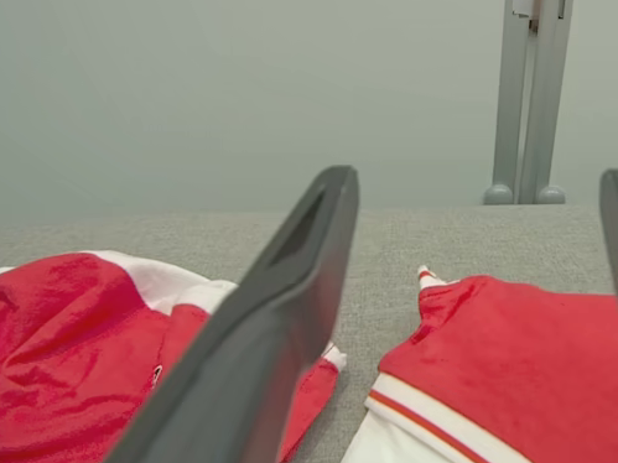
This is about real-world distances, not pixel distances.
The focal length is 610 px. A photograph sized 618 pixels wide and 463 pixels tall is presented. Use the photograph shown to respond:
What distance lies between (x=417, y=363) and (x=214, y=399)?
0.751 feet

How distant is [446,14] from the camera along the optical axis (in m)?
0.683

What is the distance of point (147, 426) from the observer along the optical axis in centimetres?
6.9

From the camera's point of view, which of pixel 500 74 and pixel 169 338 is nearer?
pixel 169 338

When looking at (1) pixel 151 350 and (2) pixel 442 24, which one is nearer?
(1) pixel 151 350

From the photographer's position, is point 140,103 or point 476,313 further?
point 140,103

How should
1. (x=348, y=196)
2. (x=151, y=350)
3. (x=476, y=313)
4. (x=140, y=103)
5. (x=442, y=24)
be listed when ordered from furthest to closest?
(x=140, y=103) > (x=442, y=24) > (x=151, y=350) > (x=476, y=313) > (x=348, y=196)

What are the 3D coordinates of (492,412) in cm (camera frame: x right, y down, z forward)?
(7.9, 7.9, 26.2)

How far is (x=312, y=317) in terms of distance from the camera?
0.280 feet

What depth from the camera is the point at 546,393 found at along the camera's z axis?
256mm

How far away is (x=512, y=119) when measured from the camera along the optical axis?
0.743m

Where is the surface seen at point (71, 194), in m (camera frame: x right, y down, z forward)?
(-0.291, -0.050, 0.846)

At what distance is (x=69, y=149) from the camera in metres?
0.813

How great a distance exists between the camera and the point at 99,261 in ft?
1.188

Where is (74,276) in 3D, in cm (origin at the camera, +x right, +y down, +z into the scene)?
(-12.1, 2.2, 36.3)

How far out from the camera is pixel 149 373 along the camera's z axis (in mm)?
320

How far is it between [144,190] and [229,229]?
38.2cm

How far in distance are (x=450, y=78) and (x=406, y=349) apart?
506 mm

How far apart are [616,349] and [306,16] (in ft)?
1.816

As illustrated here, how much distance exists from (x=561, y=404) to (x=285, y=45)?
573 mm

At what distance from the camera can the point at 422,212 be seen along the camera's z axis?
0.482m

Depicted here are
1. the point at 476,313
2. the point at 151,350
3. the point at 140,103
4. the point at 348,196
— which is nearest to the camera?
the point at 348,196

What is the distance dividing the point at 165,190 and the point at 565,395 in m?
0.659
